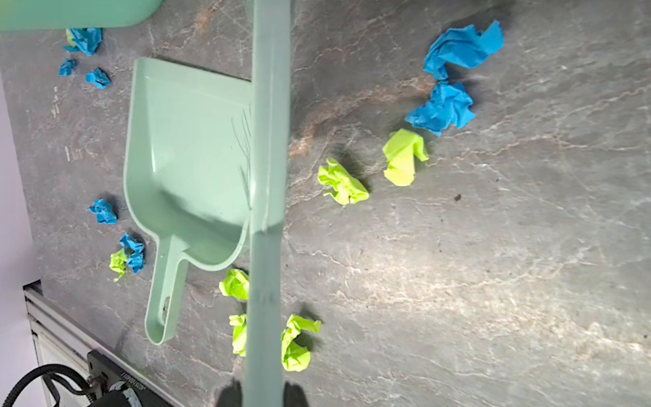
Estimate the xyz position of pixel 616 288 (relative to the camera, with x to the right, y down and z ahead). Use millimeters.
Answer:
(117, 32, 193)

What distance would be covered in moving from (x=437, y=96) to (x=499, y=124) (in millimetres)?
29

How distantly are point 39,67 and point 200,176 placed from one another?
0.285 meters

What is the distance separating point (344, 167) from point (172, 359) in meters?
0.287

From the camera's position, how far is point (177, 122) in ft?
1.025

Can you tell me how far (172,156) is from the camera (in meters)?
0.327

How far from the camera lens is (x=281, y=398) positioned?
0.283 feet

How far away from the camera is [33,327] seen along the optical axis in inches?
25.06

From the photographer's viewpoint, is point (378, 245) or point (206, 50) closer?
point (378, 245)

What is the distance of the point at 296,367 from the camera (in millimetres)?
283

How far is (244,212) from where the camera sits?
11.65 inches

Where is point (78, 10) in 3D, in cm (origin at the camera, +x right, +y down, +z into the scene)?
(-16.0, -11.7, 23.5)

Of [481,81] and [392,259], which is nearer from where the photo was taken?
[481,81]

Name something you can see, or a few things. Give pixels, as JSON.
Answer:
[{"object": "brush", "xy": [268, 109]}]

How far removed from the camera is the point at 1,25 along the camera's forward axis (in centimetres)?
20.1

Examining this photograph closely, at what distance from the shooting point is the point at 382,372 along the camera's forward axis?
0.269 meters

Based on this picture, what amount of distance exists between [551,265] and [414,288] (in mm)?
66
